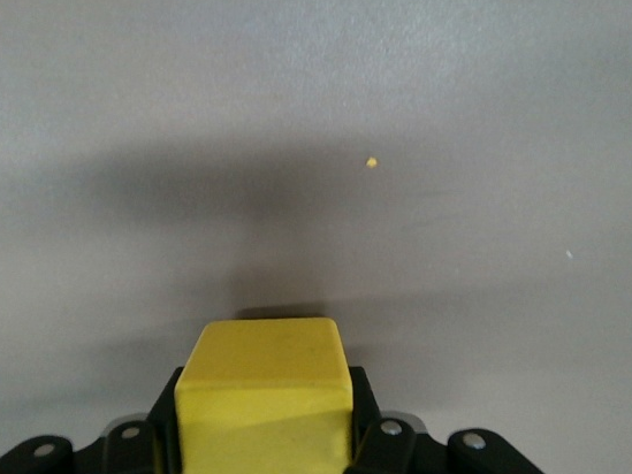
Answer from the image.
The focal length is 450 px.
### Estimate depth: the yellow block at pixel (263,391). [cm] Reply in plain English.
It's about 12.1 cm away.

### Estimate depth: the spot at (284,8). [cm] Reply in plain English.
It's about 14.1 cm away.

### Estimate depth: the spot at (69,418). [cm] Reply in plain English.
It's about 18.3 cm away.

